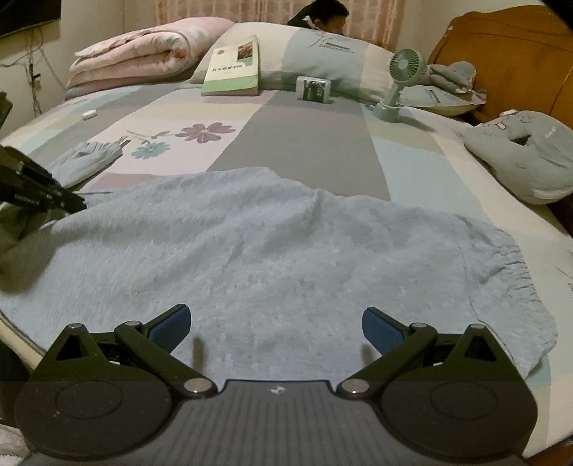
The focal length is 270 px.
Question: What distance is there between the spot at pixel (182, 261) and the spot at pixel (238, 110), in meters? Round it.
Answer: 0.45

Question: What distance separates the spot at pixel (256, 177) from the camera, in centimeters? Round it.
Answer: 30

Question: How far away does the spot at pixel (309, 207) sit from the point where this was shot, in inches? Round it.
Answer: 10

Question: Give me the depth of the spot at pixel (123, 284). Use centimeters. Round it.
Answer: 19

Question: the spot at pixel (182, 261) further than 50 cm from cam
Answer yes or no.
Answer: No.

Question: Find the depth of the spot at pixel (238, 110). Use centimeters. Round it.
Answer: 54

